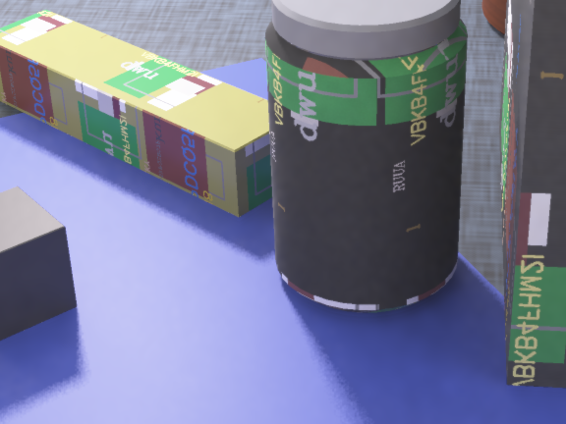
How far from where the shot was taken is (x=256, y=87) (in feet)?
2.503

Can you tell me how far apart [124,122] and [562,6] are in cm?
29.4

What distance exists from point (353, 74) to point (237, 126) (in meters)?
0.144

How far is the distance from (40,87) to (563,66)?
0.350 m

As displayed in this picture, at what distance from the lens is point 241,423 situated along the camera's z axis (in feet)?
1.716

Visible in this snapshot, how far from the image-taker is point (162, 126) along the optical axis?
2.160 ft

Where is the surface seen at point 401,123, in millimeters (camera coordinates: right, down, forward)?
(47, -35, 524)

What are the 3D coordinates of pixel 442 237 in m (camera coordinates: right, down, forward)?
(0.068, 0.011, 0.569)

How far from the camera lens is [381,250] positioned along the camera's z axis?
0.555 metres

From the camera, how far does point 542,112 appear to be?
18.39 inches

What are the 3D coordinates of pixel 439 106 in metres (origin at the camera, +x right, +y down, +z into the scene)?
(0.063, -0.042, 0.530)

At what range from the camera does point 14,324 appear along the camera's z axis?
1.880 ft

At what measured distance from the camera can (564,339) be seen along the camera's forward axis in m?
0.519

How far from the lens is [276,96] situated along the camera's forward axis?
21.35 inches

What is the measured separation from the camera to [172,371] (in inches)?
21.71
